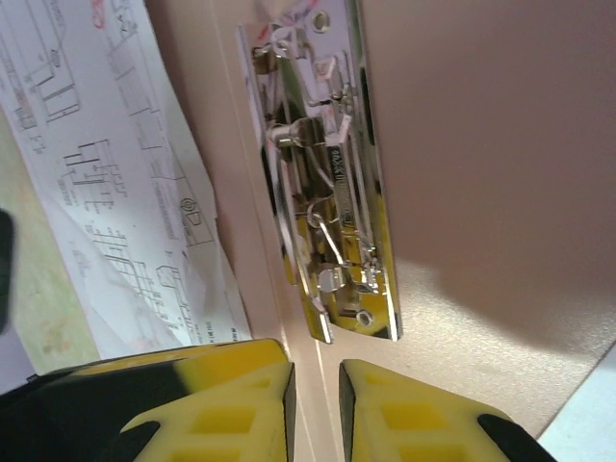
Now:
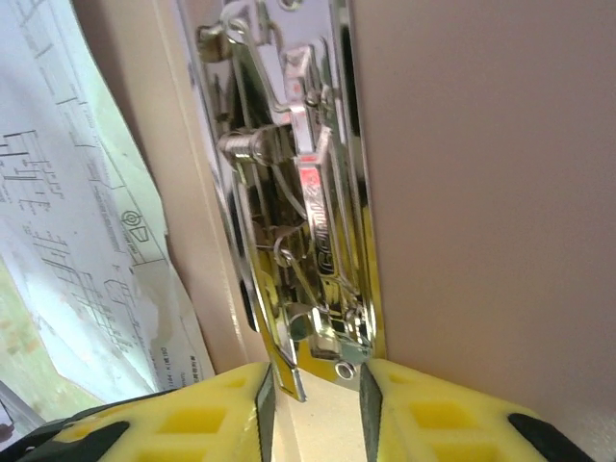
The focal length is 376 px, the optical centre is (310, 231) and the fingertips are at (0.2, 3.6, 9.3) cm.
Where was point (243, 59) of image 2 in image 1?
[286, 70]
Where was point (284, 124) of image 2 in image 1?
[315, 117]
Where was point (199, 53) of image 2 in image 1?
[253, 67]
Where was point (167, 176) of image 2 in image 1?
[221, 166]
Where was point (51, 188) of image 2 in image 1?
[116, 188]
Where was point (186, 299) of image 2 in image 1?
[230, 276]
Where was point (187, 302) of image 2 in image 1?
[231, 278]
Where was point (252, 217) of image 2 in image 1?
[292, 193]
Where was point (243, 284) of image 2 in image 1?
[283, 246]
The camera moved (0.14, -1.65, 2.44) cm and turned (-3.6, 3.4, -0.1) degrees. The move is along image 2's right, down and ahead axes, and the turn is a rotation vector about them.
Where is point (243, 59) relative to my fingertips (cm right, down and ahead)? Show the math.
In image 1: (286, 70)
Lens distortion: small
Without the rotation = (286, 70) rotated by (3.6, -3.4, 0.1) degrees = (263, 40)
Disparity in x = 263 − 243 = 20 px
Pixels from centre = 263 − 310 = -47 px
Depth = (focal length × move right − pixels from centre × move ahead) / disparity = (376 × 0.14 − (-47) × 2.44) / 20 = (52.64 − (-114.68)) / 20 = 167.32 / 20 = 8.4 cm
Right of the camera = (x − centre x) × depth / focal length = (243 − 310) × 8.4 / 376 = -1.5 cm
Down from the camera = (y − centre y) × depth / focal length = (59 − 231) × 8.4 / 376 = -3.8 cm
Offset = (right, down, depth) − fingertips = (-1.5, -3.8, 8.4) − (0.2, 3.6, 9.3) = (-1.7, -7.4, -0.9) cm
Between the fingers? no
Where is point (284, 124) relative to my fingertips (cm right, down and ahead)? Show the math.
In image 1: (315, 117)
Lens distortion: small
Without the rotation = (315, 117) rotated by (3.6, -3.4, 0.1) degrees = (293, 91)
Disparity in y = 91 − 124 = -33 px
Pixels from centre = 91 − 231 = -140 px
Depth = (focal length × move down − pixels from centre × move ahead) / disparity = (376 × (-1.65) − (-140) × 2.44) / (-33) = (-620.4 − (-341.6)) / (-33) = -278.8 / (-33) = 8.4 cm
Right of the camera = (x − centre x) × depth / focal length = (284 − 310) × 8.4 / 376 = -0.6 cm
Down from the camera = (y − centre y) × depth / focal length = (124 − 231) × 8.4 / 376 = -2.4 cm
Offset = (right, down, depth) − fingertips = (-0.6, -2.4, 8.4) − (0.2, 3.6, 9.3) = (-0.8, -6.0, -0.9) cm
Between the fingers? no
